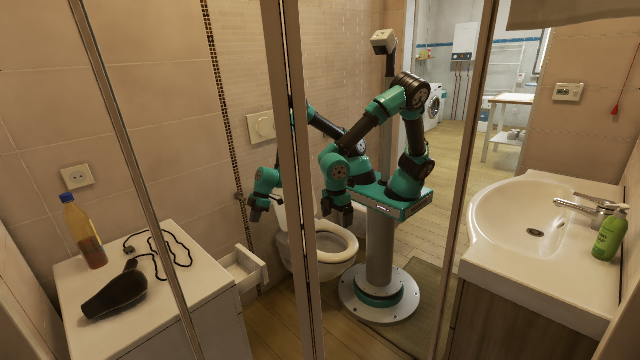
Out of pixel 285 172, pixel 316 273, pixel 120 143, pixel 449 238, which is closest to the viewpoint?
pixel 120 143

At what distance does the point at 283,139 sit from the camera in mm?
694

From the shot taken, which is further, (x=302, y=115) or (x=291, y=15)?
(x=302, y=115)

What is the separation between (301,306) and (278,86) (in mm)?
689

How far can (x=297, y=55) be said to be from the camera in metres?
0.618

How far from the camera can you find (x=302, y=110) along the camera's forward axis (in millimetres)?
667

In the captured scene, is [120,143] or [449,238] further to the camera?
[449,238]

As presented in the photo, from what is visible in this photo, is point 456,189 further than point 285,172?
No

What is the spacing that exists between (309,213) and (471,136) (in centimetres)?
43.6

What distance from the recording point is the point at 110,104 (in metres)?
0.523

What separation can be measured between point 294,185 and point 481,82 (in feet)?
1.550

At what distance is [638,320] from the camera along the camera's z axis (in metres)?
0.474

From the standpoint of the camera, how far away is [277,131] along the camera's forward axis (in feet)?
2.245

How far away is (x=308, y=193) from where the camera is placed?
0.757 m

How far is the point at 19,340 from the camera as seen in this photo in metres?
0.528

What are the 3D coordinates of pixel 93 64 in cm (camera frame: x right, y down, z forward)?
(-39.5, -20.1, 49.2)

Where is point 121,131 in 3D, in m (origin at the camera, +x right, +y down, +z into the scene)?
(-0.383, -0.094, 0.545)

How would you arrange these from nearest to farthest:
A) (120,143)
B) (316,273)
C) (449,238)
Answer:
(120,143) < (449,238) < (316,273)

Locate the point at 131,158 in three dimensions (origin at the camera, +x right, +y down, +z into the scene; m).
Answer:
(-0.380, -0.043, 0.569)

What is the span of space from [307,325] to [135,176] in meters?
0.717

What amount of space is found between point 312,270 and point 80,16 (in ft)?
2.538

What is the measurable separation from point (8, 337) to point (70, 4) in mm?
601

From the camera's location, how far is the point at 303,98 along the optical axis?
0.656m
